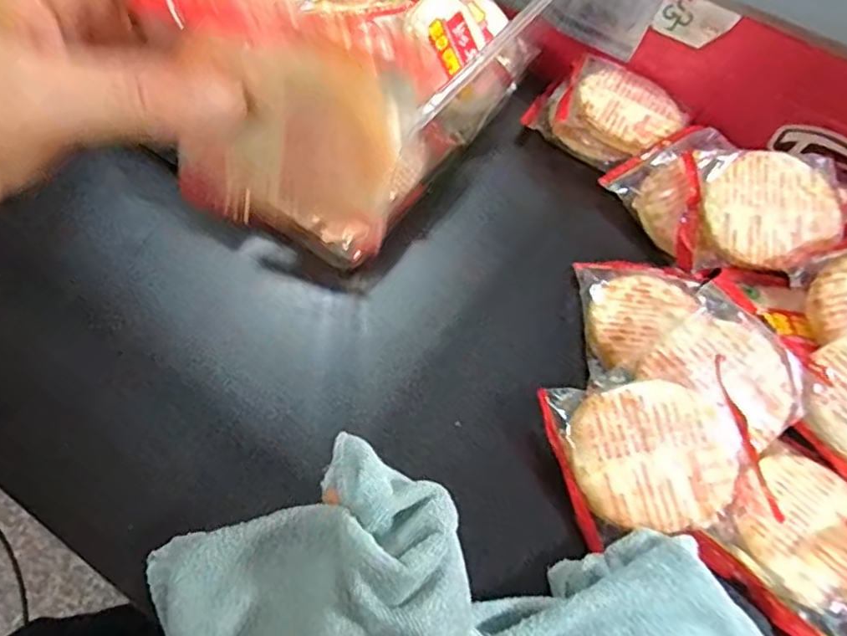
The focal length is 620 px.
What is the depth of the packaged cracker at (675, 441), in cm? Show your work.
Opposite edges: (561, 471), (784, 427)
Actual size ≈ 12.0 cm
Apparent size = √((784 - 561)² + (471 - 427)²) = 227 px
Distance from the camera = focal length × actual size / apparent size = 620 × 12.0 / 227 = 32.8 cm
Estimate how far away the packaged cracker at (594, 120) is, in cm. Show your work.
Opposite edges: (576, 61), (684, 128)
Actual size ≈ 9.7 cm
Apparent size = √((684 - 576)² + (128 - 61)²) = 127 px
Distance from the camera = focal length × actual size / apparent size = 620 × 9.7 / 127 = 47.4 cm
